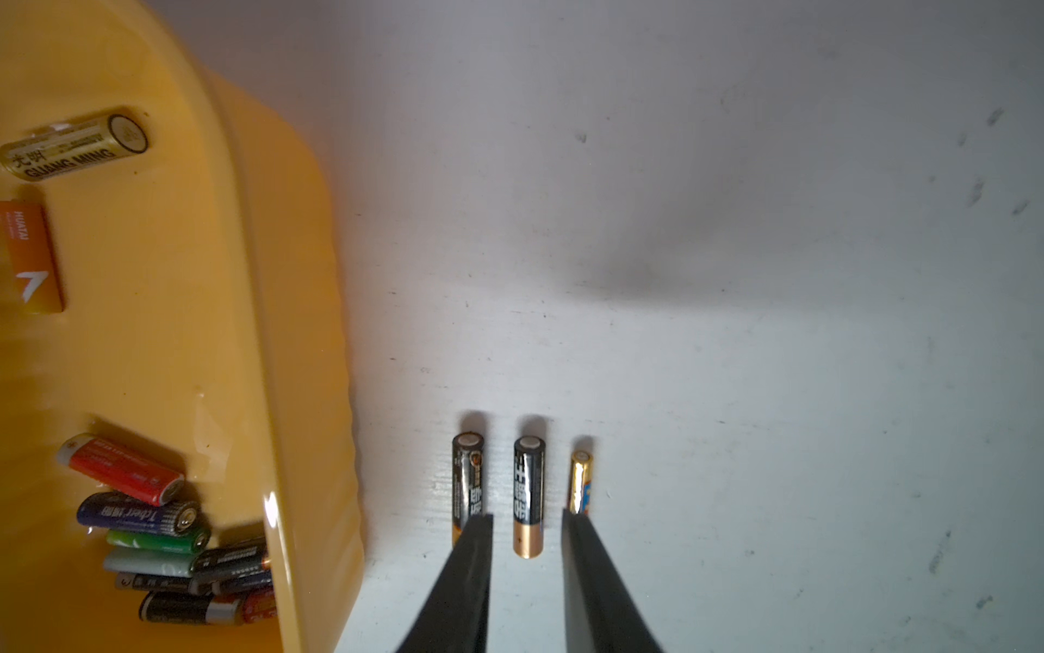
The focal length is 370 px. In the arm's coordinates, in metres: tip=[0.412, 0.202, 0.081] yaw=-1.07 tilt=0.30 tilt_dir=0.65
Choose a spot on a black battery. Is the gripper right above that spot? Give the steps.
Black battery: pixel (469, 443)
Spot straight below the gripper: (529, 422)
Offset right in the picture ≈ -0.026 m
Offset up in the picture ≈ -0.005 m
Picture right, in the arm's axes = (cos(yaw), sin(yaw)) = (cos(-1.07), sin(-1.07)) = (0.480, -0.877)
Picture up, in the arm's axes = (-sin(yaw), cos(yaw)) = (0.877, 0.480)
Move = offset right · picture right + offset up · picture up = -0.026 · (0.480, -0.877) + (-0.005) · (0.877, 0.480) = (-0.017, 0.020) m
Target = tip + move = (0.412, 0.202) + (-0.017, 0.020) = (0.395, 0.222) m
Distance to move = √((-0.017)² + 0.020²) = 0.026 m
Lined up (within 0.02 m)? 0.026 ≥ 0.02, so no
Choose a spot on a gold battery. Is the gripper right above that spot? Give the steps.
Gold battery: pixel (106, 137)
Spot straight below the gripper: (529, 422)
Offset right in the picture ≈ -0.156 m
Offset up in the picture ≈ 0.107 m
Picture right, in the arm's axes = (cos(yaw), sin(yaw)) = (cos(-1.07), sin(-1.07)) = (0.480, -0.877)
Picture up, in the arm's axes = (-sin(yaw), cos(yaw)) = (0.877, 0.480)
Move = offset right · picture right + offset up · picture up = -0.156 · (0.480, -0.877) + 0.107 · (0.877, 0.480) = (0.019, 0.188) m
Target = tip + move = (0.412, 0.202) + (0.019, 0.188) = (0.431, 0.390) m
Distance to move = √(0.019² + 0.188²) = 0.189 m
Lined up (within 0.02 m)? 0.189 ≥ 0.02, so no
